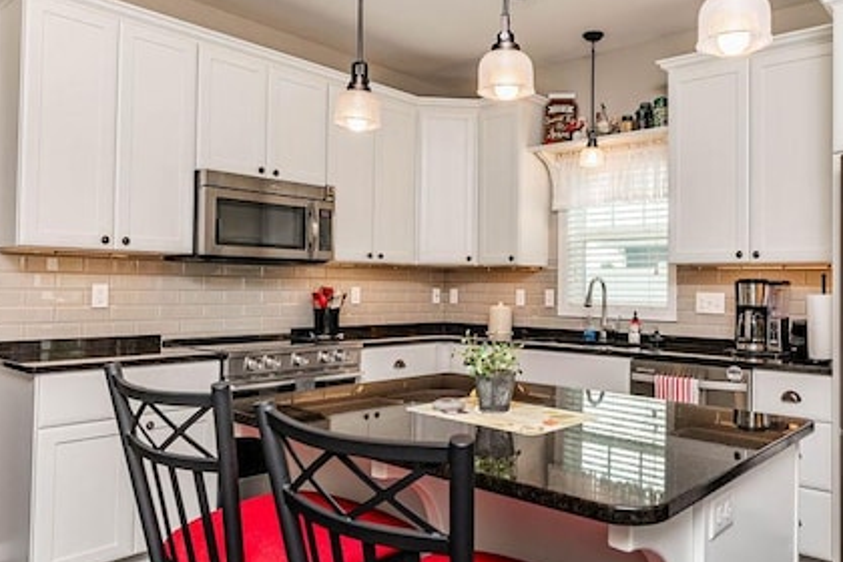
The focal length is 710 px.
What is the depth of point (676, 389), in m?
3.514
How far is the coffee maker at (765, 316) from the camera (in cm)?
367.0
